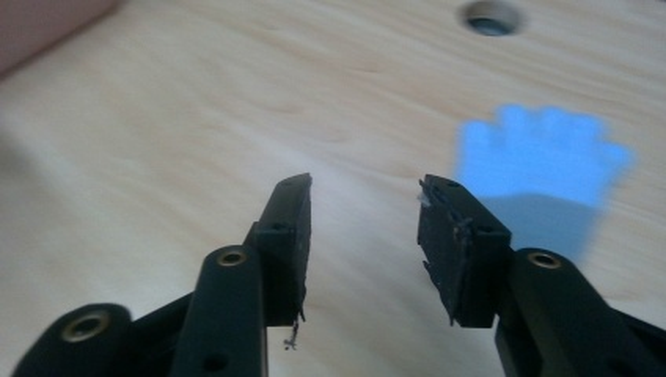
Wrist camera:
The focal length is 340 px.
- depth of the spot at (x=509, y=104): 9 inches
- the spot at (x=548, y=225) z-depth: 6 inches
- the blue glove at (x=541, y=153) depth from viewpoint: 8 inches
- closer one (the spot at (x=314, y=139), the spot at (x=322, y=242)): The spot at (x=322, y=242)
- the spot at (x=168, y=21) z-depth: 12 inches
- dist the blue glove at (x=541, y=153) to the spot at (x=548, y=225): 2 inches
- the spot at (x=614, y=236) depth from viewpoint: 7 inches
